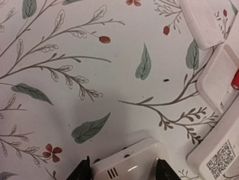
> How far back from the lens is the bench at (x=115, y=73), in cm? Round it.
11 centimeters
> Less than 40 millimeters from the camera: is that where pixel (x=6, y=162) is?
no
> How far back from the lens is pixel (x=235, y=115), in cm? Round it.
11 centimeters
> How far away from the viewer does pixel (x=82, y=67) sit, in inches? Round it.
4 inches
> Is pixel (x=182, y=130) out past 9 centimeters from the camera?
yes
